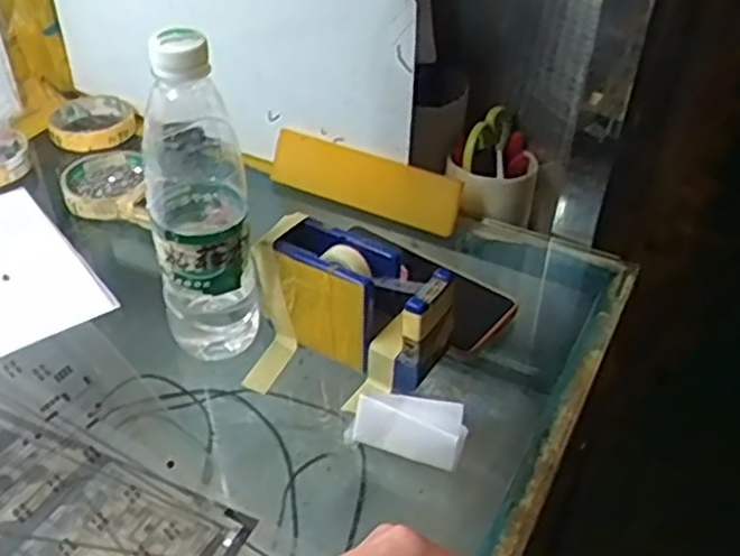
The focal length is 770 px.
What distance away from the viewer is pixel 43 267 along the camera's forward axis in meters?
0.640

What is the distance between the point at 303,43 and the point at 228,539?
0.430 metres

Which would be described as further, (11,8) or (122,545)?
(11,8)

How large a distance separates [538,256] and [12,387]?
432 mm

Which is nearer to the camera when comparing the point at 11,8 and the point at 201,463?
the point at 201,463

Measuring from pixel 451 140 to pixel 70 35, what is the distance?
0.437 metres

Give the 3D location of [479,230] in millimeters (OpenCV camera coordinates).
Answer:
(98, -43, 689)

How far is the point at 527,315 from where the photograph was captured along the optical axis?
72.3 centimetres

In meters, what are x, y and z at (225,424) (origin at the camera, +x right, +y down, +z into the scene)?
(-0.132, 0.134, 0.705)

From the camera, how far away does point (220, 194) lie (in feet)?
1.736

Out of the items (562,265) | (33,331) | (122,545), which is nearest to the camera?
(122,545)

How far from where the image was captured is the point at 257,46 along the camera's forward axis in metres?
0.700

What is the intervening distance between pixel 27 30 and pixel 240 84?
0.906 feet

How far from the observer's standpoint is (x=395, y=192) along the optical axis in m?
0.683

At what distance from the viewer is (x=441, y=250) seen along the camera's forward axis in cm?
70.4

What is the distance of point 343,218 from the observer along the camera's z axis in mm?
732

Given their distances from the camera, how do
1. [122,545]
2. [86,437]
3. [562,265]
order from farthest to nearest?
[562,265] → [86,437] → [122,545]

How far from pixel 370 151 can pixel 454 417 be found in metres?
0.303

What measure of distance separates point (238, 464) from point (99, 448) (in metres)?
0.213

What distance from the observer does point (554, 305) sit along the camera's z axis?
2.294 ft

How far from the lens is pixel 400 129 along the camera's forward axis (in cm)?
67.3

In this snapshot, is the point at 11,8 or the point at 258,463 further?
the point at 11,8

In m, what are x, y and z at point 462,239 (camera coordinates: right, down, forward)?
(0.085, -0.036, 0.708)
